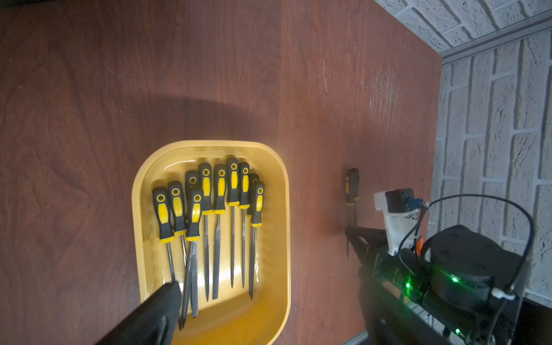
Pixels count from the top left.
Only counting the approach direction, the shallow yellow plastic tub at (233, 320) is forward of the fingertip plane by 9.5 centimetres.
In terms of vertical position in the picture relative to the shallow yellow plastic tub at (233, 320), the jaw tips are further up.
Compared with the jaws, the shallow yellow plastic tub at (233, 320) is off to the left.
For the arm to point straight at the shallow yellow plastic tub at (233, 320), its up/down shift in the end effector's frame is 20.5 centimetres down.
